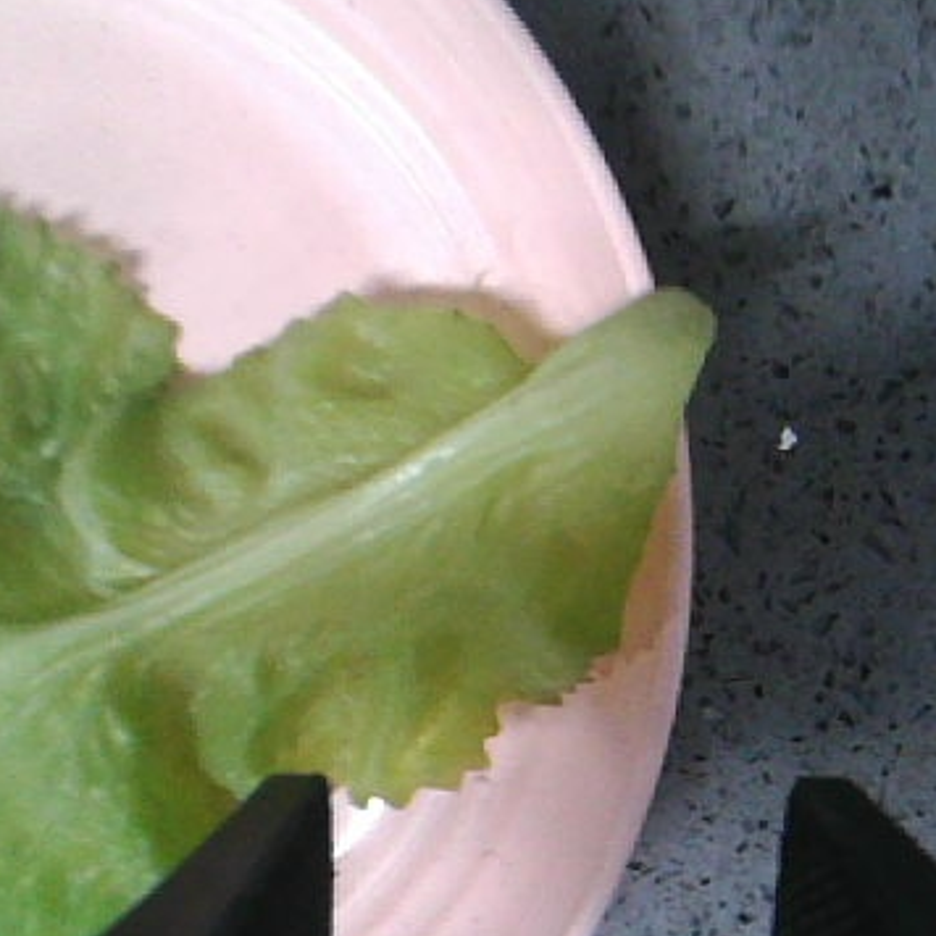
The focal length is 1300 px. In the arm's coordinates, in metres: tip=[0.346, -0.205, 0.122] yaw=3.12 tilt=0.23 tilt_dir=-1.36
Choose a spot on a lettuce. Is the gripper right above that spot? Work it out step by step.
Lettuce: at (56, 590)
Spot straight below the gripper: (573, 748)
Gap right in the picture ≈ -0.064 m
Gap up in the picture ≈ 0.017 m
Picture right, in the arm's axes = (cos(yaw), sin(yaw)) = (cos(3.12), sin(3.12)) = (-1.000, 0.022)
Picture up, in the arm's axes = (-sin(yaw), cos(yaw)) = (-0.022, -1.000)
Move = gap right · picture right + gap up · picture up = -0.064 · (-1.000, 0.022) + 0.017 · (-0.022, -1.000) = (0.064, -0.018) m
Target = tip + move = (0.346, -0.205) + (0.064, -0.018) = (0.410, -0.223) m
Length of the move = √(0.064² + (-0.018)²) = 0.066 m
Lined up (within 0.02 m)? 0.066 ≥ 0.02, so no
